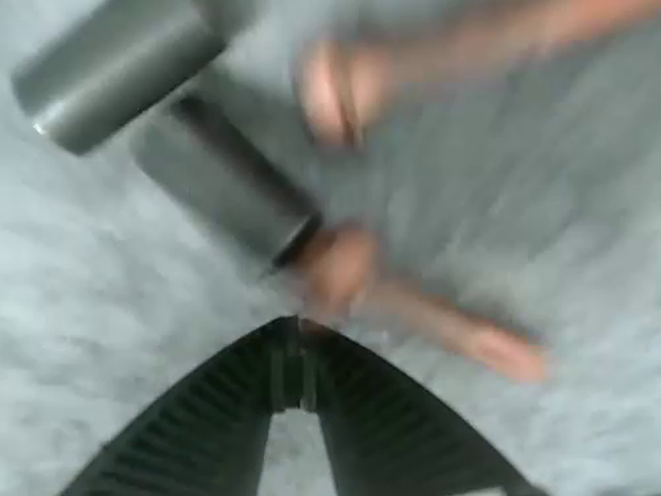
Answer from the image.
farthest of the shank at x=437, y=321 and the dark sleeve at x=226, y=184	The shank
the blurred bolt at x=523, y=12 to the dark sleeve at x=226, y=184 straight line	5 cm
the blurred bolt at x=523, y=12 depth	9 cm
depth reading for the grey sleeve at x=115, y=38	9 cm
